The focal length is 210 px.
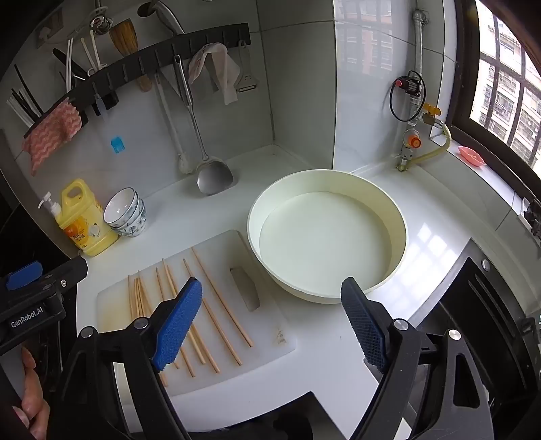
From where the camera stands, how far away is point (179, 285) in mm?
363

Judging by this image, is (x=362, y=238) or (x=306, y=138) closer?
(x=362, y=238)

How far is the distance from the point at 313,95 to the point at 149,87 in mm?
376

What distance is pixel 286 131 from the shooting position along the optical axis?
0.536m

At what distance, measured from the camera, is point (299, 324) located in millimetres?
307

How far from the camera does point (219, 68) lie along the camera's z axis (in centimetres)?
33.4

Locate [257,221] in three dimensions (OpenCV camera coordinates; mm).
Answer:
(-28, -17, 394)

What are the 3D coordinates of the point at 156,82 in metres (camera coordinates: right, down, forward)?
(-0.270, -0.346, 0.335)

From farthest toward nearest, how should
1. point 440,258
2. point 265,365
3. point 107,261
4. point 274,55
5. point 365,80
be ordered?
point 107,261, point 274,55, point 440,258, point 365,80, point 265,365

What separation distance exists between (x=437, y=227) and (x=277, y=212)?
399 millimetres

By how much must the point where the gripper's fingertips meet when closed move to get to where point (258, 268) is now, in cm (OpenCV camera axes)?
(-2.5, 3.4, 24.9)

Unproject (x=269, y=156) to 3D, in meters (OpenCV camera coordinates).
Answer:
(-0.008, -0.237, 0.637)

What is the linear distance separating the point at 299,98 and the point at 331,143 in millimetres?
138

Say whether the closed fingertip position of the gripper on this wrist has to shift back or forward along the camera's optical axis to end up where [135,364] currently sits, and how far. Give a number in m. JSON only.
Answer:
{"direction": "back", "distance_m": 0.080}

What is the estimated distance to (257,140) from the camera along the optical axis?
0.592 m

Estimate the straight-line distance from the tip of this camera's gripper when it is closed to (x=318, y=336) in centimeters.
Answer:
22.0

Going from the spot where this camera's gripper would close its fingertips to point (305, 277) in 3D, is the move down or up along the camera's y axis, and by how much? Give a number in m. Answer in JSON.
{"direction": "down", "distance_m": 0.041}

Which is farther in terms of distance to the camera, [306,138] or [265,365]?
[306,138]

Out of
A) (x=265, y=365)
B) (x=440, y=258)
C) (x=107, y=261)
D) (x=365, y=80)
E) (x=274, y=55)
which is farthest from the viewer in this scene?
(x=107, y=261)

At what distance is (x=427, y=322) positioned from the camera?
27.3 centimetres

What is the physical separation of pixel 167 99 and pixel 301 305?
533mm

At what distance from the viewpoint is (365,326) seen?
7.9 centimetres

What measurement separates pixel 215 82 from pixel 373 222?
48.1cm

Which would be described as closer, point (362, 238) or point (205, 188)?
point (362, 238)

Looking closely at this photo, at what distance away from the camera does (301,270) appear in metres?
0.347

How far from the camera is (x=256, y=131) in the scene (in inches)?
22.46

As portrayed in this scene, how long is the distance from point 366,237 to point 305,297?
0.594 feet
